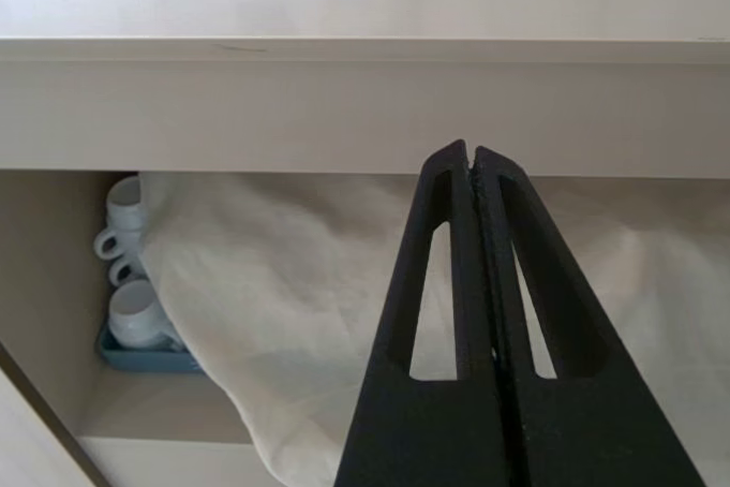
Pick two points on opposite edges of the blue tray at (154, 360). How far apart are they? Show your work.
True size ≈ 10.8 cm
Opposite edges: (97, 340), (188, 373)
Size in the image = √((188 - 97)² + (373 - 340)²) = 97 px
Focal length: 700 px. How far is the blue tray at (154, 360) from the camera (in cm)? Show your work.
Distance = focal length × true size / size in the image = 700 × 10.8 / 97 = 77.9 cm
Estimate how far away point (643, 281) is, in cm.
64.5
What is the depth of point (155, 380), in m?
0.787
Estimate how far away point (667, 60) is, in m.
0.378
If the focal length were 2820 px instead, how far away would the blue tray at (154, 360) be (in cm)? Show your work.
Distance = focal length × true size / size in the image = 2820 × 10.8 / 97 = 314.0 cm
